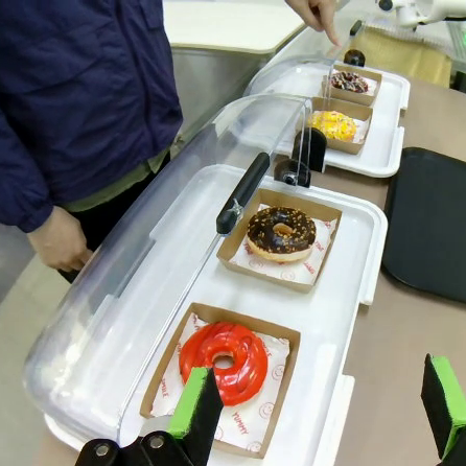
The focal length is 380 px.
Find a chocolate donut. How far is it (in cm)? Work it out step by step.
Pixel: (281, 232)
Opposite edges: (247, 234), (315, 234)
Apparent size = 315 - 247 = 68 px
Actual size: about 9.1 cm
Depth = focal length * actual size / apparent size = 380 * 9.1 / 68 = 50.9 cm
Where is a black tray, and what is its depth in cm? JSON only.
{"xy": [457, 245], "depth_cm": 55.6}
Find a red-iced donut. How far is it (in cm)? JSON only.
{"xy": [220, 339], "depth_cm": 38.6}
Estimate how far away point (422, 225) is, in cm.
57.8
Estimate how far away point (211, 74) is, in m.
1.566
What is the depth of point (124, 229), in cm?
46.0
